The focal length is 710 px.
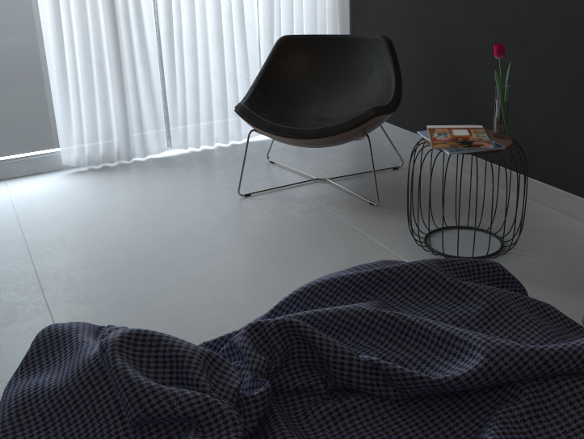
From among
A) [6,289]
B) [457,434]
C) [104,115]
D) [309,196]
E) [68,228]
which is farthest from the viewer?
[104,115]

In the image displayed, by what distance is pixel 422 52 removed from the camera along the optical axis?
3.81m

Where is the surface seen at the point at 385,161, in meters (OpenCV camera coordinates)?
(0.51, -0.32, 3.90)

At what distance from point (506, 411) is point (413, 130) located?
3.13 metres

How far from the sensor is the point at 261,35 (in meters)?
4.18

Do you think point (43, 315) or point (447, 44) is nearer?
point (43, 315)

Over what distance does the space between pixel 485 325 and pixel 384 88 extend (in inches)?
96.7

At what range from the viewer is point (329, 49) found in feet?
12.3

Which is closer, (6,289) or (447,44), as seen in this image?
(6,289)

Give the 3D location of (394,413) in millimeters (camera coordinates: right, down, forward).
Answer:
(154, 291, 1096)

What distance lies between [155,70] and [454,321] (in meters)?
3.11

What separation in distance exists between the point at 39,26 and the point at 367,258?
222 cm

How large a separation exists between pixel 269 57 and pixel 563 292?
6.35ft

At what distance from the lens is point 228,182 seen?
145 inches

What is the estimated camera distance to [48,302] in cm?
256

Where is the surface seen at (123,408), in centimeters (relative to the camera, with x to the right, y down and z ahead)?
(-24, 27, 103)

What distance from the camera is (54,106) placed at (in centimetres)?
378

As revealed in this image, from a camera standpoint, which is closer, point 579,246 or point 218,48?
point 579,246

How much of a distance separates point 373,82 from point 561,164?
3.31 ft

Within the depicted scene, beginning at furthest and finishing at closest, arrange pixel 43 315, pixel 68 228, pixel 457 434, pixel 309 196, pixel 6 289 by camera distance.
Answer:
1. pixel 309 196
2. pixel 68 228
3. pixel 6 289
4. pixel 43 315
5. pixel 457 434

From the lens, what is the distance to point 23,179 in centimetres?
384

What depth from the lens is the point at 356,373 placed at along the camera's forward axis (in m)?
1.10

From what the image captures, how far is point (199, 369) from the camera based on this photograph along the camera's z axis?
1043 millimetres
